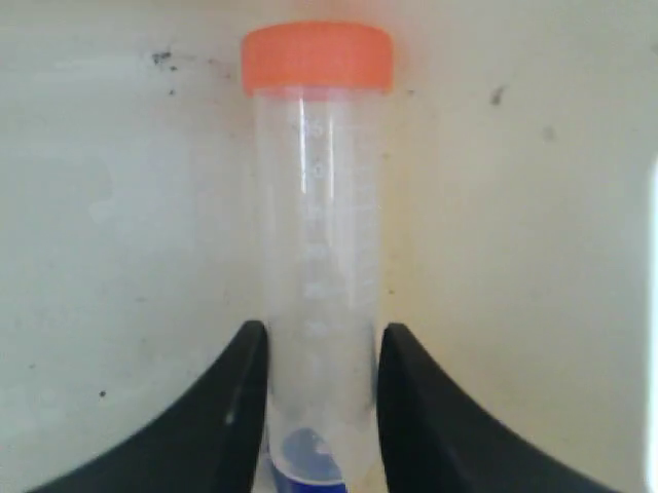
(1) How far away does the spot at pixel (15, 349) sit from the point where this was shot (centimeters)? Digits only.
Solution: 12.5
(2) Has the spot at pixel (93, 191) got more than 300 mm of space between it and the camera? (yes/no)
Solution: no
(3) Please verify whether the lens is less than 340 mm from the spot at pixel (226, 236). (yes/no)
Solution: yes
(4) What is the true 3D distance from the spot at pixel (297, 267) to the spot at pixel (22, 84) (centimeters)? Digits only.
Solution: 7.7
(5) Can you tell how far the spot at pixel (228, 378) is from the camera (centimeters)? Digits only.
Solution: 8.9
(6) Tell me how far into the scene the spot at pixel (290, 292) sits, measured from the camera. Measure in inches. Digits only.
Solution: 4.9
